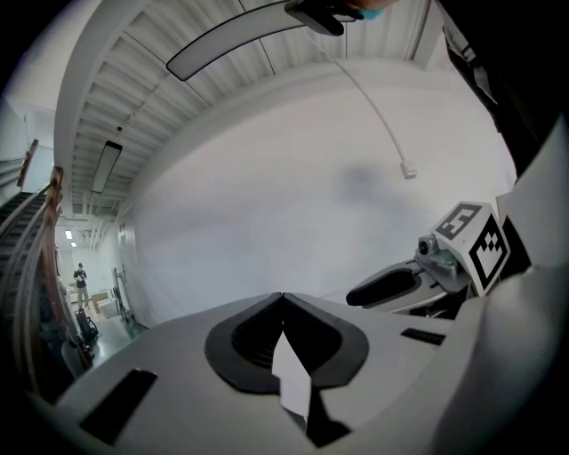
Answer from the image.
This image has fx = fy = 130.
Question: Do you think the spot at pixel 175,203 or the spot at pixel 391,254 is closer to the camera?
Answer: the spot at pixel 391,254

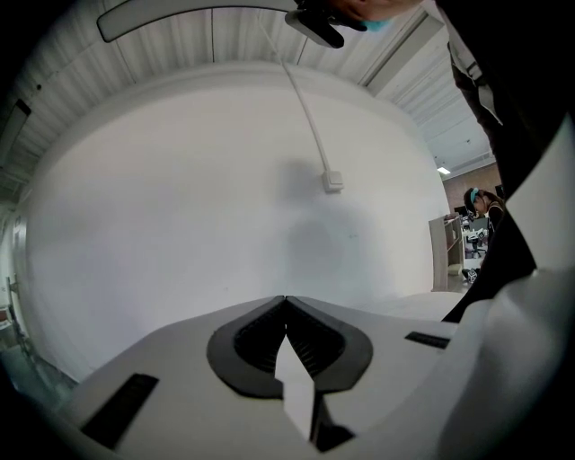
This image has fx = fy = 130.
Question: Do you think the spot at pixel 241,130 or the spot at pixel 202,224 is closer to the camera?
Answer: the spot at pixel 202,224

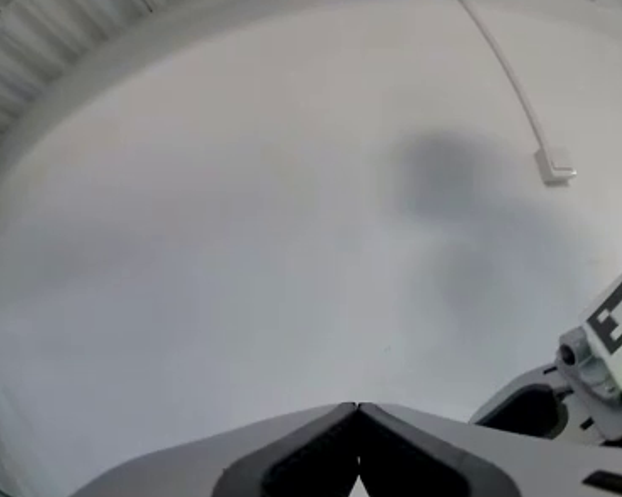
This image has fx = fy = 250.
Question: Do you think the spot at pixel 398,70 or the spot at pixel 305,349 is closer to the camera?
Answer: the spot at pixel 305,349

